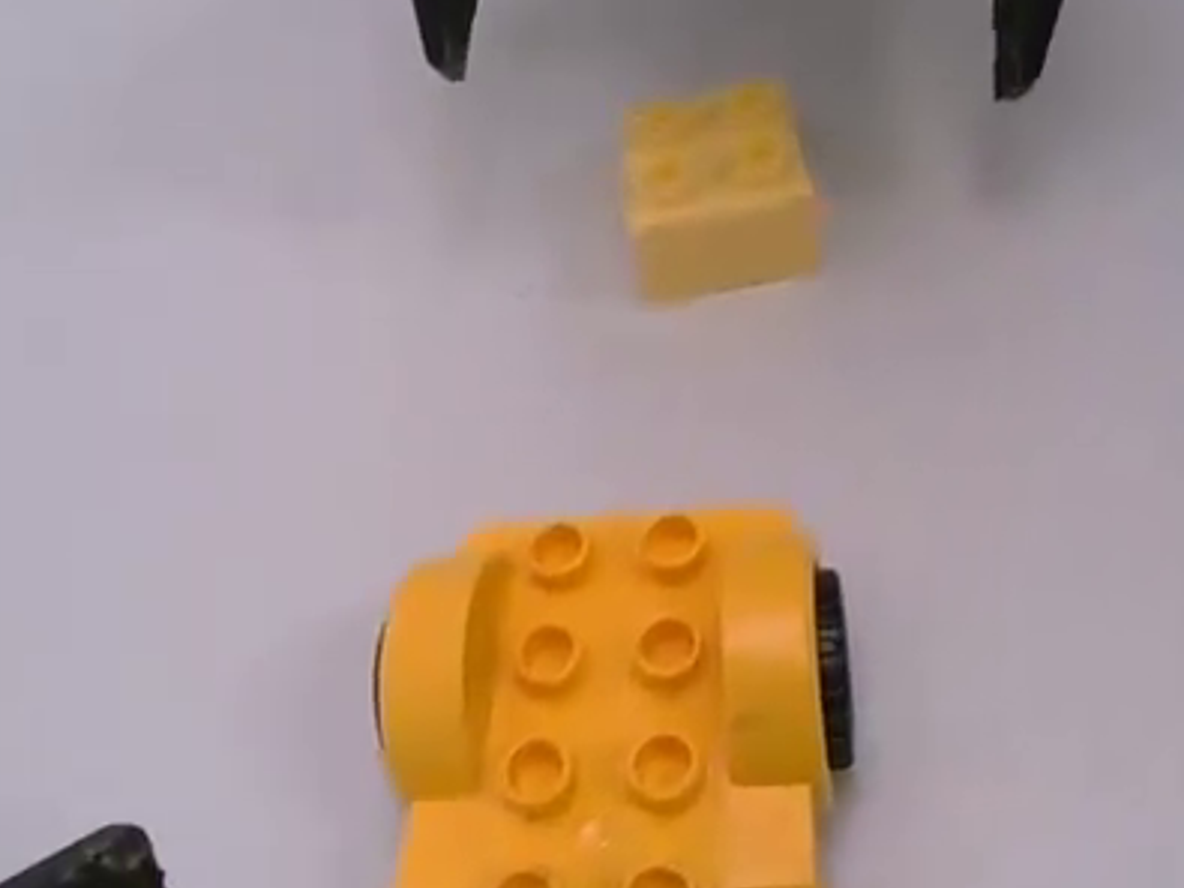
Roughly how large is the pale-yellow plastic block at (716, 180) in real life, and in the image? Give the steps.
True span ≈ 3.7 cm
Edges: (699, 96), (739, 287)
Span in pixels = √((739 - 699)² + (287 - 96)²) = 195 px
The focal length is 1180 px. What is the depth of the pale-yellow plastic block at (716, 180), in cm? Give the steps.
Distance = focal length · true span / span in pixels = 1180 · 3.7 / 195 = 22.4 cm
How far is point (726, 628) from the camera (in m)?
0.141
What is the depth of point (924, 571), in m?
0.179
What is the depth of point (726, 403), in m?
0.204
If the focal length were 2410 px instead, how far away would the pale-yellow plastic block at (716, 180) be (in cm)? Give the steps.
Distance = focal length · true span / span in pixels = 2410 · 3.7 / 195 = 45.7 cm
